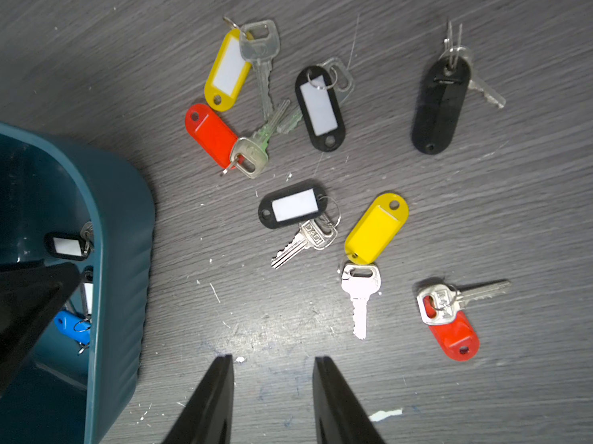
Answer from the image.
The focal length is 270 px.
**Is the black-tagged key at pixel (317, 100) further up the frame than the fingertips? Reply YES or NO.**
YES

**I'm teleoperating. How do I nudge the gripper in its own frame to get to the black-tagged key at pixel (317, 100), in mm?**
right: 20 millimetres, up: 73 millimetres, forward: 115 millimetres

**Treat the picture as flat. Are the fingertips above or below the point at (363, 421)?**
above

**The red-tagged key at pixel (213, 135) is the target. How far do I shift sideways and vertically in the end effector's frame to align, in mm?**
left: 49 millimetres, up: 51 millimetres

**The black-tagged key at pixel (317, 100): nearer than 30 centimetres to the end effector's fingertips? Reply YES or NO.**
YES

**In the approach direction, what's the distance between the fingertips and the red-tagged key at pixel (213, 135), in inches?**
5.0 inches

